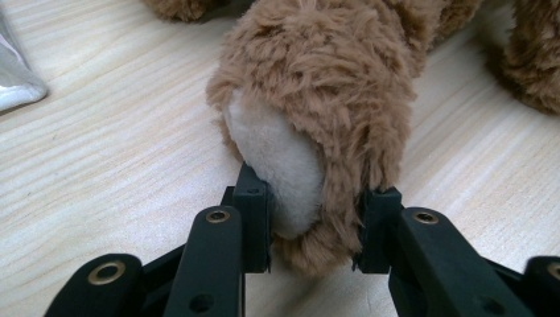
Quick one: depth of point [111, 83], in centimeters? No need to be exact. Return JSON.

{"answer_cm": 14}

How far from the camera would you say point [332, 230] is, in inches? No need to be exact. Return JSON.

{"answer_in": 3}

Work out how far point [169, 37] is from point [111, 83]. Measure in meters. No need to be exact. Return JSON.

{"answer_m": 0.04}

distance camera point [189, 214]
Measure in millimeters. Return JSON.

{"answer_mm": 110}

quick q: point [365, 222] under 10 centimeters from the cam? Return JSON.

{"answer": true}

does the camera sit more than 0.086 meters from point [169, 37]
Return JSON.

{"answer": true}

